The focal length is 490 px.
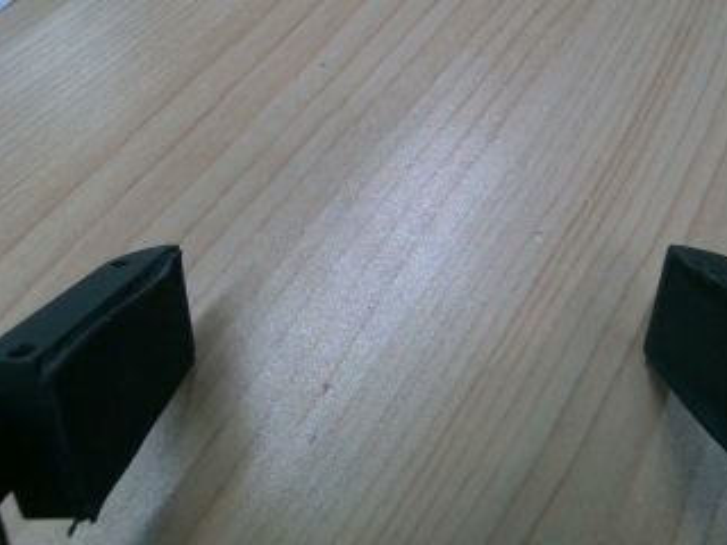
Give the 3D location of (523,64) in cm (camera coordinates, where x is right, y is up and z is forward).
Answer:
(4.4, 5.6, 13.1)

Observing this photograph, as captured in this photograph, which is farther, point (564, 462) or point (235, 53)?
point (235, 53)

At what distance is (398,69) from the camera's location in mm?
132

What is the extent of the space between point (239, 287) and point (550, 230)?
0.234ft

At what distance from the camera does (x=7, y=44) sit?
14.3 cm

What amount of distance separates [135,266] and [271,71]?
77 mm

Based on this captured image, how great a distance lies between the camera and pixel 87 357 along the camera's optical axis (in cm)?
6.4

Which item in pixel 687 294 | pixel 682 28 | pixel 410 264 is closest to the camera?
pixel 687 294

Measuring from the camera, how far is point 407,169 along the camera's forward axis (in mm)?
120

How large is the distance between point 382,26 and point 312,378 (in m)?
0.10

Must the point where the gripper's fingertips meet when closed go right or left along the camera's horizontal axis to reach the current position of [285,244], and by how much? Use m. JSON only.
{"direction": "left", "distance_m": 0.033}

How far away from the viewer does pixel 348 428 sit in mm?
97

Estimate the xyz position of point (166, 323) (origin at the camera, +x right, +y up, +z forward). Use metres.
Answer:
(-0.032, -0.008, 0.082)

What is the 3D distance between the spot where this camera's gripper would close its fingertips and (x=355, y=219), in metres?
0.02

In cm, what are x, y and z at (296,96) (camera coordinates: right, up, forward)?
(-1.7, 4.6, 13.0)

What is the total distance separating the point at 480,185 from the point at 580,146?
2.8 centimetres

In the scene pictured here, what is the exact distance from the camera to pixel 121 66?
13.7cm

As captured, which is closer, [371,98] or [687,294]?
[687,294]

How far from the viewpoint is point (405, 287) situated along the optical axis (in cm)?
10.8

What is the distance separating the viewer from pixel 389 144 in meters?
0.12

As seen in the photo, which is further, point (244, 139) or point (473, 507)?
point (244, 139)

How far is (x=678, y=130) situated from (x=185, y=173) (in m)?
0.12

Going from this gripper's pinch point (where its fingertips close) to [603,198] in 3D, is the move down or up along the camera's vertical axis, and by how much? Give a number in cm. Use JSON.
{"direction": "up", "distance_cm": 2.0}

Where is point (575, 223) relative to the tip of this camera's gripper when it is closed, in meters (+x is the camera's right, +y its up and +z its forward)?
(0.034, 0.013, 0.001)

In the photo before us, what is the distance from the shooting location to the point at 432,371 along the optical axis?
100 millimetres

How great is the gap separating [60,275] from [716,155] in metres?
0.16

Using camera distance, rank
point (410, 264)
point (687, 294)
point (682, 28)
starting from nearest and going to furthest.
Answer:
point (687, 294) < point (410, 264) < point (682, 28)
